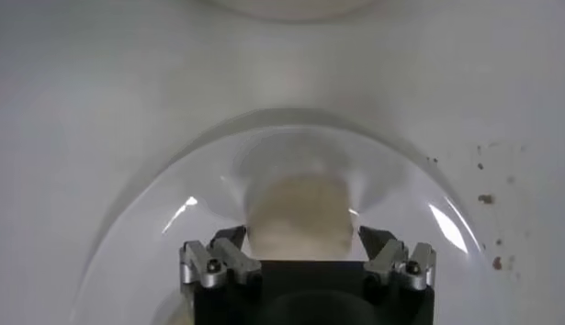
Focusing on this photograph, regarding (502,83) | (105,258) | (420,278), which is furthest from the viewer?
(502,83)

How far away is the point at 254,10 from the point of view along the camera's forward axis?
265mm

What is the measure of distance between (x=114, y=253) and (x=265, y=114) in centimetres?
15.7

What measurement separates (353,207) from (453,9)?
8.45 inches

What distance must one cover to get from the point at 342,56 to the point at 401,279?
7.62 inches

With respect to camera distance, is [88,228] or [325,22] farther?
[325,22]

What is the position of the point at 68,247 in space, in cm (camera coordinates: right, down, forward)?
(-16.4, 6.5, 23.2)

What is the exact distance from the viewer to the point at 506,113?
273 millimetres

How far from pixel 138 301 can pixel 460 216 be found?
0.268m

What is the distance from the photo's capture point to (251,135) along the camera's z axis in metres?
0.227

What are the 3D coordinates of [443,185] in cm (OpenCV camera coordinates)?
(14.2, 2.1, 26.1)

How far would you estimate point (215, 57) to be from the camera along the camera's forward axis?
258 millimetres

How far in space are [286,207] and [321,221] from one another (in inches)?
1.20

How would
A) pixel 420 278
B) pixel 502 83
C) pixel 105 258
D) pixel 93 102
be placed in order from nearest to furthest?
pixel 420 278 → pixel 105 258 → pixel 93 102 → pixel 502 83

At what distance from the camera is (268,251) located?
0.788 ft

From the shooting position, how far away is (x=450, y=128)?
267mm

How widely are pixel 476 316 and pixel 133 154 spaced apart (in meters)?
0.312

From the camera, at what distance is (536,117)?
275 millimetres

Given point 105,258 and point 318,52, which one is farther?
point 318,52

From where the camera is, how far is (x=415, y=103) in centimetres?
26.7

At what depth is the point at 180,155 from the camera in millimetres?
246

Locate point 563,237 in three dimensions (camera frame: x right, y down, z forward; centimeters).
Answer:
(25.3, 6.7, 26.4)
